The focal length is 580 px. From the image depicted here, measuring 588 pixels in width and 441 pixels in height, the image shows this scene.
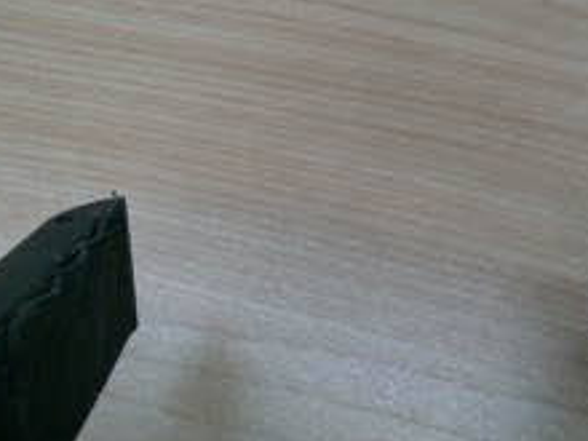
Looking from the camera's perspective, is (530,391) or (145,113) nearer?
(530,391)

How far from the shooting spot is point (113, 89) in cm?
15.2

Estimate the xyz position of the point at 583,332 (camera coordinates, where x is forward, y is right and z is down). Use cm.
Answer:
(11.0, 5.5, 2.1)

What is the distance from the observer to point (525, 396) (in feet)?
0.351

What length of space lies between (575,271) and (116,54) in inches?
4.94

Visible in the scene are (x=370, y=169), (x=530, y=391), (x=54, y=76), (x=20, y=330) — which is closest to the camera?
(x=20, y=330)

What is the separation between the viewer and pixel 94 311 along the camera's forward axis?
81 millimetres

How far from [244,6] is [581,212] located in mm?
101

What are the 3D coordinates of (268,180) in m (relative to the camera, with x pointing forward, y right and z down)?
(0.133, -0.006, -0.009)

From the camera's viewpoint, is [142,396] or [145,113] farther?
[145,113]

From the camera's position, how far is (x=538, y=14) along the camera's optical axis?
0.143m

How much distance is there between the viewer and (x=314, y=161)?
0.134 metres

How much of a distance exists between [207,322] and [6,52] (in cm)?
10.1

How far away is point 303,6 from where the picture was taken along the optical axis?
0.508ft

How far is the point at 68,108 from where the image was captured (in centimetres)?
15.1

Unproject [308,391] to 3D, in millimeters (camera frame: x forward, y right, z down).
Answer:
(113, 3, 32)

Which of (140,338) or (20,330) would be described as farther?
(140,338)

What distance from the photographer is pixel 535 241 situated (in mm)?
119

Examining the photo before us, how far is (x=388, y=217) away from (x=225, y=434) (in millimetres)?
54

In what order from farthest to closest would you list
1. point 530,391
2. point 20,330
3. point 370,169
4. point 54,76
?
point 54,76 → point 370,169 → point 530,391 → point 20,330

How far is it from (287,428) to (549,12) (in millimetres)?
118

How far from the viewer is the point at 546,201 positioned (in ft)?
0.399
